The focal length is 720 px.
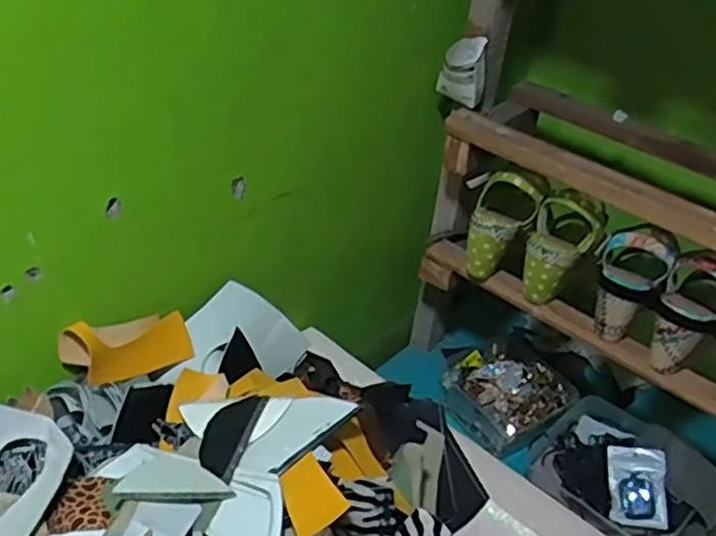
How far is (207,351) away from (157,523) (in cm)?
21.1

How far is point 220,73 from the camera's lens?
66.9cm

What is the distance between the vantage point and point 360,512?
0.630 meters

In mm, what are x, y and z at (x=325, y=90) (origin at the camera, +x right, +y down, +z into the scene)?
(-35, -196, 787)

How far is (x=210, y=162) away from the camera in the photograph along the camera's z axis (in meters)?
0.709

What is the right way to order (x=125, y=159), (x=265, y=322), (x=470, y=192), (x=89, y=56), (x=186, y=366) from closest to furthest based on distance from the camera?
(x=89, y=56), (x=125, y=159), (x=186, y=366), (x=265, y=322), (x=470, y=192)

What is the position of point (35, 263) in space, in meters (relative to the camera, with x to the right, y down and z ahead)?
(-0.274, -0.004, 0.608)

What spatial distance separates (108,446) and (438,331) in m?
0.644

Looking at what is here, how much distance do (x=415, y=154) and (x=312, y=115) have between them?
262 mm

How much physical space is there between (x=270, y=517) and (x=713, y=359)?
0.667 meters

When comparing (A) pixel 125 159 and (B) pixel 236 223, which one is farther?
(B) pixel 236 223

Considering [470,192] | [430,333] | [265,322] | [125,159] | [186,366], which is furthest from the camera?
[430,333]

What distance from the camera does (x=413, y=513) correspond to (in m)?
0.666

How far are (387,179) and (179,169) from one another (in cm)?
38.8

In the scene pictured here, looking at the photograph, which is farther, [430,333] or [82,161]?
[430,333]

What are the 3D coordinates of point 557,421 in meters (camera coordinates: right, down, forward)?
(0.283, 0.218, 1.017)

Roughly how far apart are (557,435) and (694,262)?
0.342m

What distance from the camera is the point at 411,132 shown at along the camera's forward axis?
0.981 metres

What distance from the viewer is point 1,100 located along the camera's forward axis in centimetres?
52.0

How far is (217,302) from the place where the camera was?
0.795 m

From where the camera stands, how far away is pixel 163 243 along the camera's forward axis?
0.712 metres

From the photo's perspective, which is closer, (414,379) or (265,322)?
(265,322)

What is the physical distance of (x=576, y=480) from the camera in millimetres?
920
